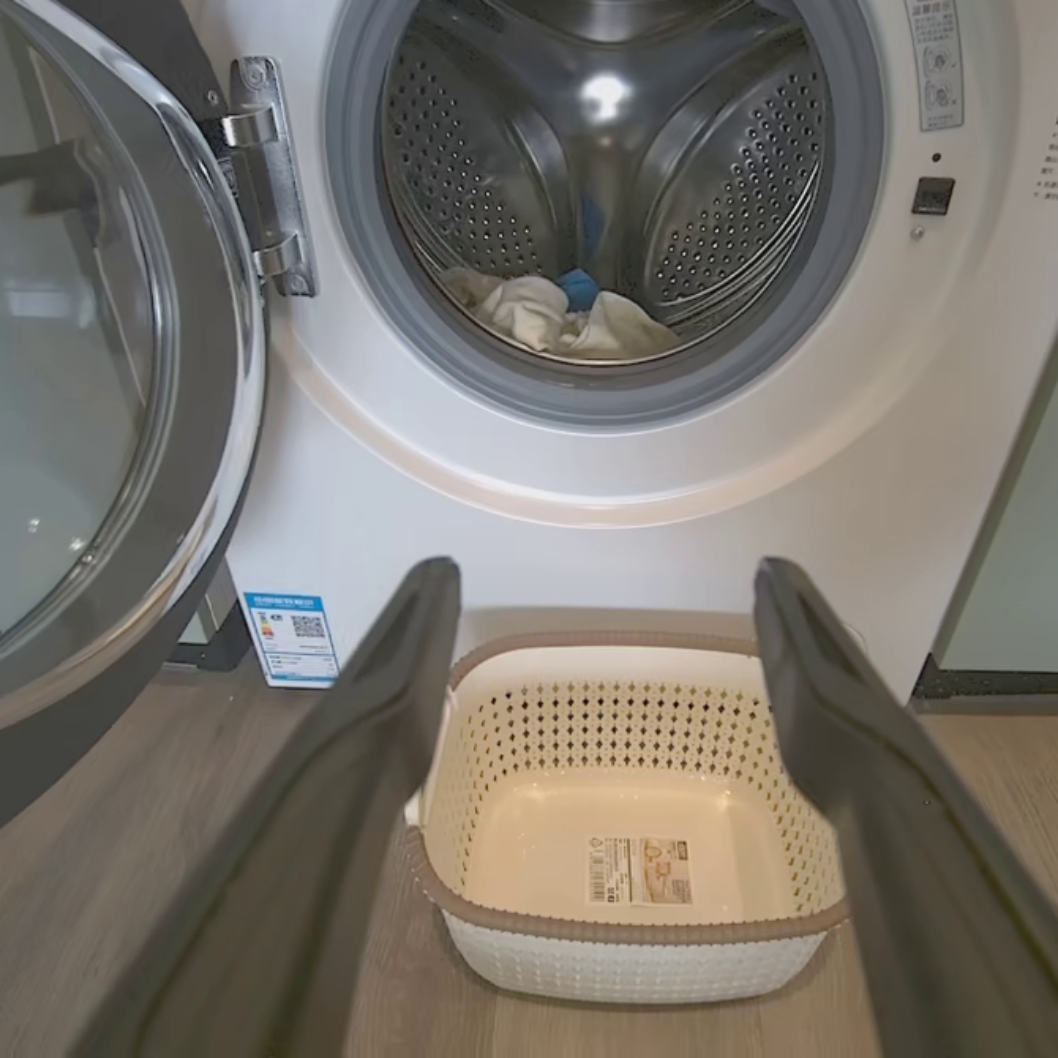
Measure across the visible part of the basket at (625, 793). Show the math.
True size: about 23.4 cm
Edge pixels: (625, 637), (625, 1001)
Size in the image = 1001 - 637 = 364 px
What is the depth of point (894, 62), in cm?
42.2
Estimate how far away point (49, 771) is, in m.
0.363
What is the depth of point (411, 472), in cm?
55.5
